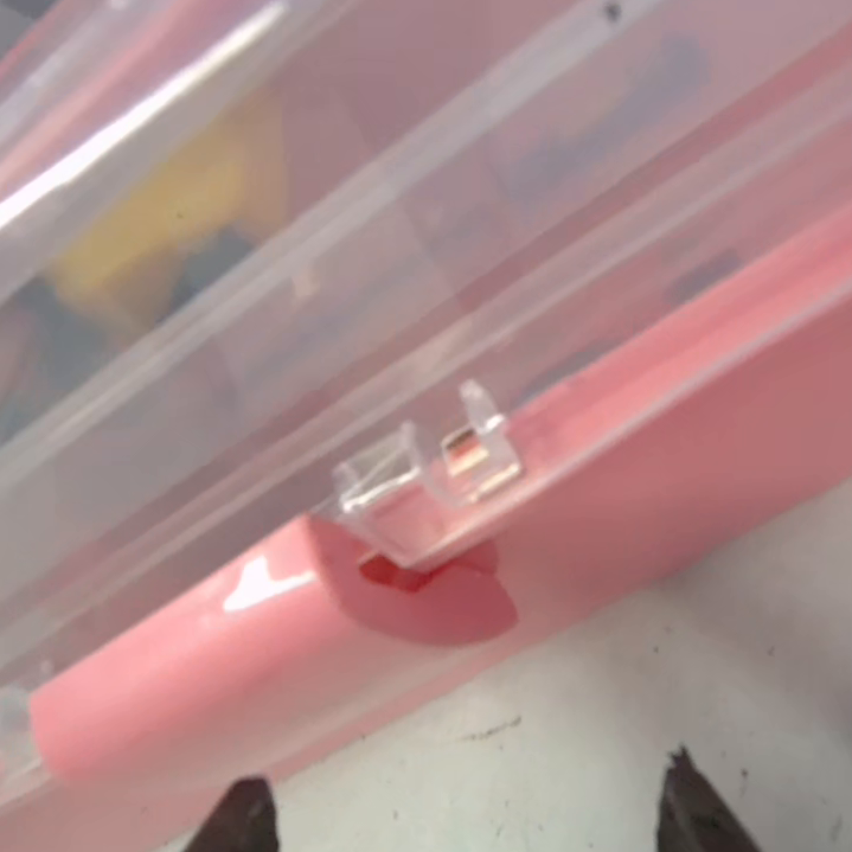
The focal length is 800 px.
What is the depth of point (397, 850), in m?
0.158
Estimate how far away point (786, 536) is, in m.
0.144
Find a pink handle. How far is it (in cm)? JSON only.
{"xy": [301, 634], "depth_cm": 8.6}
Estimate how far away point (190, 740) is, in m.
0.100
